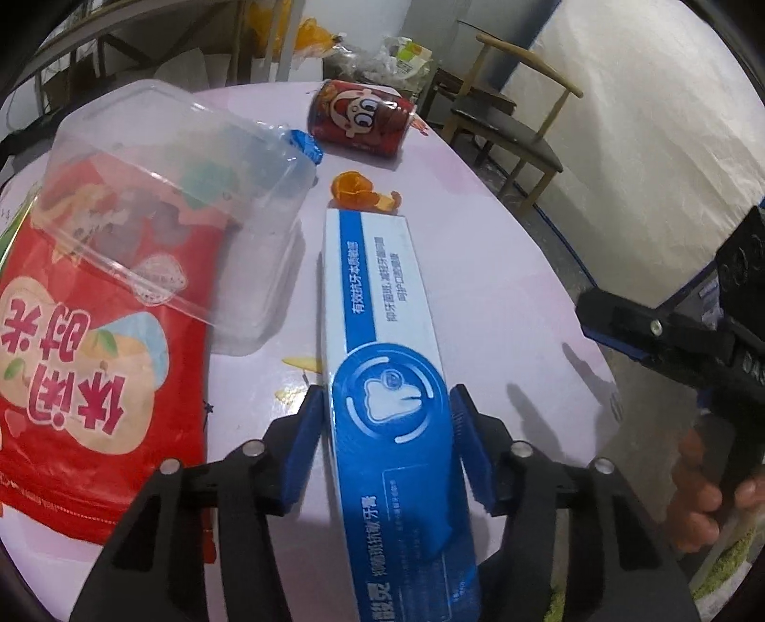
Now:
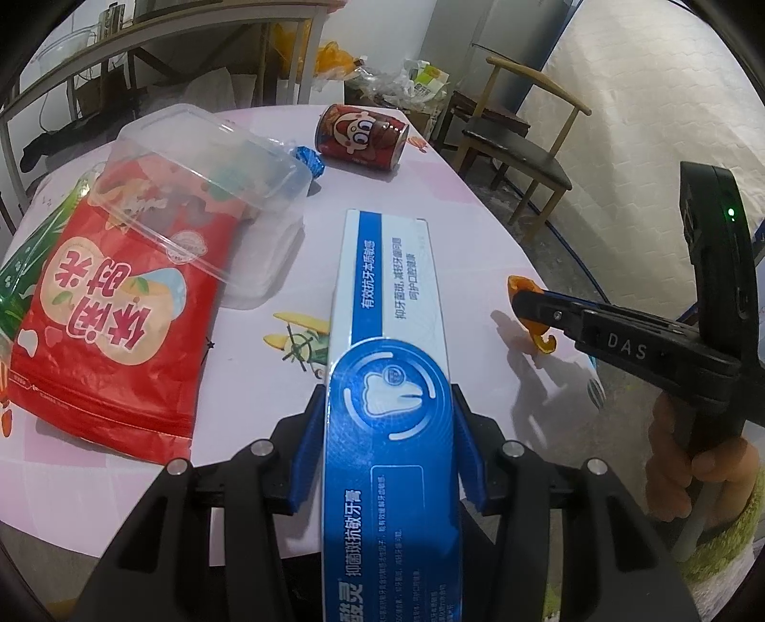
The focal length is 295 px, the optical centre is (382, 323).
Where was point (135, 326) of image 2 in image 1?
[109, 402]
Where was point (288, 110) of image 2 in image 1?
[268, 88]
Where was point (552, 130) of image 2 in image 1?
[540, 109]
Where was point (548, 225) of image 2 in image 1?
[534, 206]
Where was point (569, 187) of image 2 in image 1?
[560, 169]
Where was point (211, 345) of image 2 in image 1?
[209, 408]
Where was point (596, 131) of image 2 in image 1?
[584, 111]
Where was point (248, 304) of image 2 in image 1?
[246, 347]
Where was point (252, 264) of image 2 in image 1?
[246, 291]
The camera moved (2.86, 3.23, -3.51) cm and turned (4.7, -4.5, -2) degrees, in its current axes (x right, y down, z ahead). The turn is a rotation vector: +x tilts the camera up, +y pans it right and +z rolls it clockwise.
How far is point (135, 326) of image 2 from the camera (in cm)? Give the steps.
In image 1: (109, 402)
Lens distortion: too large to triangulate
Estimated depth ≈ 11.5 cm
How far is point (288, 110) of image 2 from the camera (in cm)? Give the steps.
In image 1: (268, 88)
Lens distortion: too large to triangulate
Estimated depth ≈ 37.6 cm
